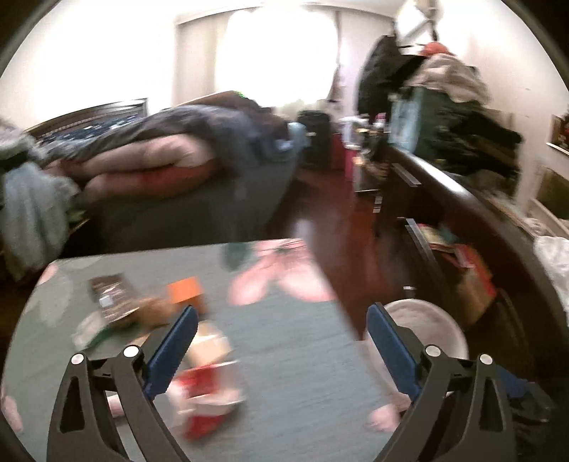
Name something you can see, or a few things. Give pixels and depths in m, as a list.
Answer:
- orange box [185,291]: 0.233 m
- tabletop [302,355]: 0.213 m
- dark packet [110,295]: 0.210 m

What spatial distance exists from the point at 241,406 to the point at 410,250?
853 millimetres

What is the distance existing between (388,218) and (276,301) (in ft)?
3.474

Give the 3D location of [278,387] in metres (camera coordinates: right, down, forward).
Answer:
(-0.002, 0.143, 0.180)

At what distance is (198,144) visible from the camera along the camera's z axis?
0.464m

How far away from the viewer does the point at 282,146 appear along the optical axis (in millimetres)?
1016

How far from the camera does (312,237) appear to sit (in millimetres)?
1400

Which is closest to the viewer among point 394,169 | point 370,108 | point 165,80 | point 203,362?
point 203,362

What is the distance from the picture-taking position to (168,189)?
0.502 m

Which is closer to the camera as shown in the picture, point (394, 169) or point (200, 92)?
point (394, 169)

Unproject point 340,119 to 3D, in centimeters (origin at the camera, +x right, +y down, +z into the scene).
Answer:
(73.1, -153.1, 230.7)

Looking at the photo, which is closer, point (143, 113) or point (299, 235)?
point (299, 235)

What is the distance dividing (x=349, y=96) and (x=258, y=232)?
8.284 feet

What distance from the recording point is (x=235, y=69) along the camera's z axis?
2275 millimetres

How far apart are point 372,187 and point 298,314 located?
193.0cm

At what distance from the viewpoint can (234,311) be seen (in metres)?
0.260

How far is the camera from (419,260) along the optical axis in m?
0.695

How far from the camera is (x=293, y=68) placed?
219.6cm
